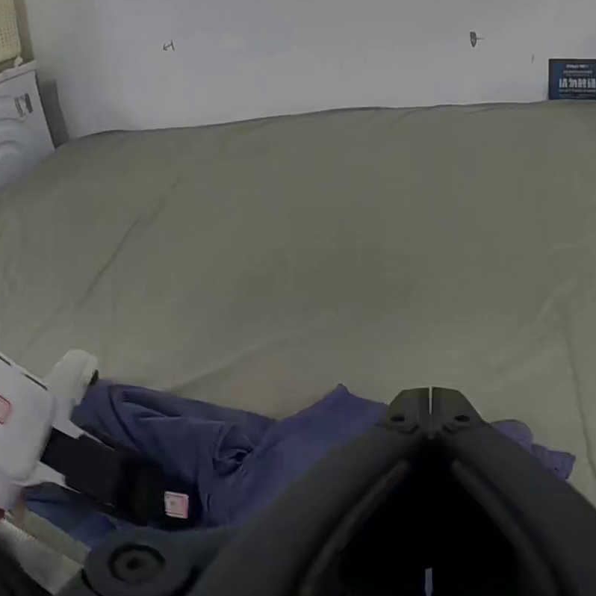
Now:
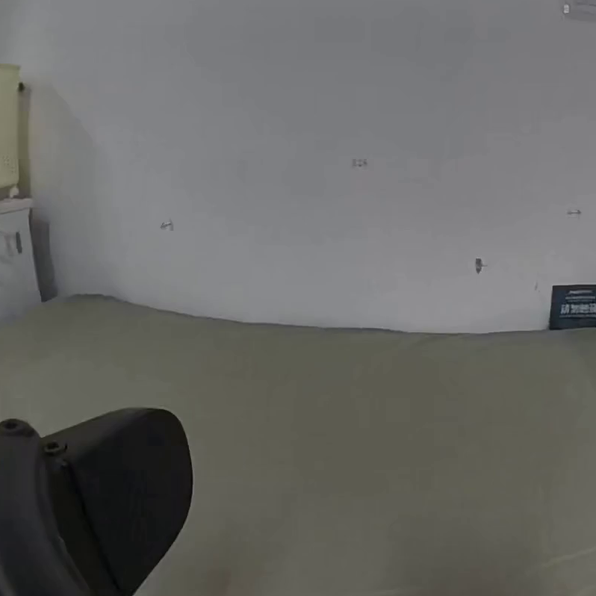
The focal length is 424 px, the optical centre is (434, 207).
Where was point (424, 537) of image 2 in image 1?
[412, 235]
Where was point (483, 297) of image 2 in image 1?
[479, 71]
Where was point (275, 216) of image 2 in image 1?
[271, 13]
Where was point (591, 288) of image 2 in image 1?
[588, 63]
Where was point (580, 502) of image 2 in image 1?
[571, 209]
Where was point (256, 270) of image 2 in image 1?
[257, 69]
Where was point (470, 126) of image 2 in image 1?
out of view
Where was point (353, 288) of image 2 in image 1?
[351, 72]
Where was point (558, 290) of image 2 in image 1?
[555, 64]
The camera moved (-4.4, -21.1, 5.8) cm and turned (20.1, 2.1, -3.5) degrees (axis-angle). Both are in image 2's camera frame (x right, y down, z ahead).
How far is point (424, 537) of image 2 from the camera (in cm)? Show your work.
In image 1: (412, 235)
Lens distortion: too large to triangulate
Depth ≈ 44.9 cm
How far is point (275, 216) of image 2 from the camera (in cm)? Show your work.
In image 1: (271, 13)
Lens distortion: too large to triangulate
Depth ≈ 115.7 cm
